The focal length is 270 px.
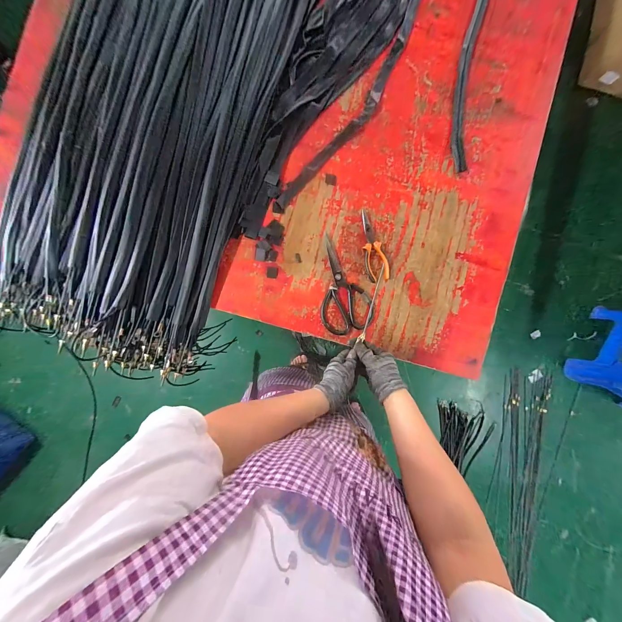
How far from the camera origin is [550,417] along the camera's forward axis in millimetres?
1381

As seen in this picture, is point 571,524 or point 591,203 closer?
point 571,524

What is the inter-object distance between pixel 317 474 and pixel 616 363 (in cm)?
170.9

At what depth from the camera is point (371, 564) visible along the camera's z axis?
0.740 ft

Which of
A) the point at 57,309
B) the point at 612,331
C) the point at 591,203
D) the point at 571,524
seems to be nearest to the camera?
the point at 57,309

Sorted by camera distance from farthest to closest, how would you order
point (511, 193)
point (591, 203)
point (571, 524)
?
1. point (591, 203)
2. point (571, 524)
3. point (511, 193)

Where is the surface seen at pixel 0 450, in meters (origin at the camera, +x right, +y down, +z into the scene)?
(-1.467, 0.659, 1.285)

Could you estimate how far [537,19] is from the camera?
66.9 centimetres

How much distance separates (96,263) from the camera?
57.2 centimetres

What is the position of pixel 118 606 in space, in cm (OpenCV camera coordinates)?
(-9.6, 14.7, 13.6)

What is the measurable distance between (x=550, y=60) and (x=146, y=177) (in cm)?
99.5

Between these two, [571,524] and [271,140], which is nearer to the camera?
[271,140]

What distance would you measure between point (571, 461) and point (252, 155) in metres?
1.98

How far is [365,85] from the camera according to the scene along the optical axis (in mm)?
651

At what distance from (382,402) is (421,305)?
10.57 inches

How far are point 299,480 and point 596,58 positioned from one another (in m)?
2.35

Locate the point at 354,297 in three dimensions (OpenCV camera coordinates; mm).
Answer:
(100, -31, 621)

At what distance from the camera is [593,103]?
5.021 feet

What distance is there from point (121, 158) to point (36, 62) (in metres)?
0.47

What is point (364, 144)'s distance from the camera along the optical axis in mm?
642

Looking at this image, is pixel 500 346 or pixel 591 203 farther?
pixel 591 203

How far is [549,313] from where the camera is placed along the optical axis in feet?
4.59

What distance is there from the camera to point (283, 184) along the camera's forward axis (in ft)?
2.08
